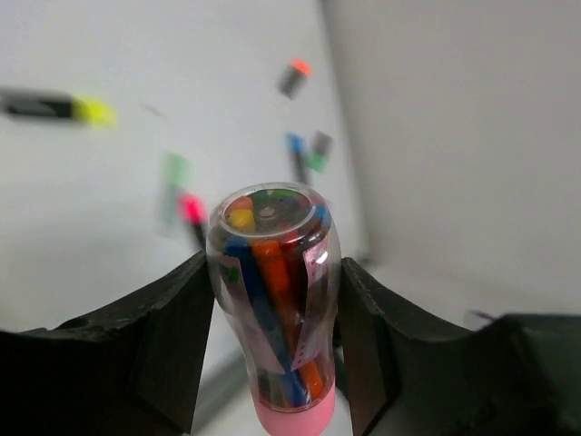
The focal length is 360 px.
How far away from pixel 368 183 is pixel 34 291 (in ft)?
2.65

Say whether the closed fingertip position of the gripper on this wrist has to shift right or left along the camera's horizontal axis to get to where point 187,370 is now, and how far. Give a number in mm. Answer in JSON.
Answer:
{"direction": "left", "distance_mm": 25}

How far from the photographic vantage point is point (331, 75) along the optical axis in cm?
89.8

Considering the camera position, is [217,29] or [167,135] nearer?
[167,135]

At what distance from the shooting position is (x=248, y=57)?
0.64 meters

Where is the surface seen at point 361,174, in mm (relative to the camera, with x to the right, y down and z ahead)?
(197, -129, 990)

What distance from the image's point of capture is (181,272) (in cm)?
11.8

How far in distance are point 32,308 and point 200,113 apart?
0.34 m

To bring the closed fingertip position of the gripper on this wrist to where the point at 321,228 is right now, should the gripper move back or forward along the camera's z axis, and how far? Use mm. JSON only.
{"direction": "back", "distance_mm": 32}

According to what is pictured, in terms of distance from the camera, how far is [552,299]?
799mm

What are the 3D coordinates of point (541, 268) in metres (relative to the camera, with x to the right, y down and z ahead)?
(0.565, 0.106, 0.793)

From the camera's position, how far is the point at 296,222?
11.7 cm

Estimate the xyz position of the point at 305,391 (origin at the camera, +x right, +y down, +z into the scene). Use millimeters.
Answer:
(6, 70, 147)

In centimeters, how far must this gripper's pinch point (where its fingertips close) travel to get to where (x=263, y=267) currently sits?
4.0

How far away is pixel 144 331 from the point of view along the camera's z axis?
76 millimetres

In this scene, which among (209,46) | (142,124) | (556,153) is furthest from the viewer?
(556,153)

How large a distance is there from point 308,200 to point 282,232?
0.02 metres

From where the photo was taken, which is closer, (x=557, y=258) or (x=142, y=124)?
(x=142, y=124)

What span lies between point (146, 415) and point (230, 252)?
0.05m

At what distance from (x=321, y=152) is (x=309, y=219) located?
0.73 metres

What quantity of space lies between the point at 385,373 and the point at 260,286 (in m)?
0.05

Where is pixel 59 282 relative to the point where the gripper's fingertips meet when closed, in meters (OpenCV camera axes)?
(-0.238, 0.049, 0.224)

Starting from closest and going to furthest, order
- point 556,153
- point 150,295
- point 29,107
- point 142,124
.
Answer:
point 150,295 → point 29,107 → point 142,124 → point 556,153

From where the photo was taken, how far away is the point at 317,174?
2.660 feet

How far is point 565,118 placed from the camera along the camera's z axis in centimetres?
69.6

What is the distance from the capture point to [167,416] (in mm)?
91

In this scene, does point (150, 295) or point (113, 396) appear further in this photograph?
point (150, 295)
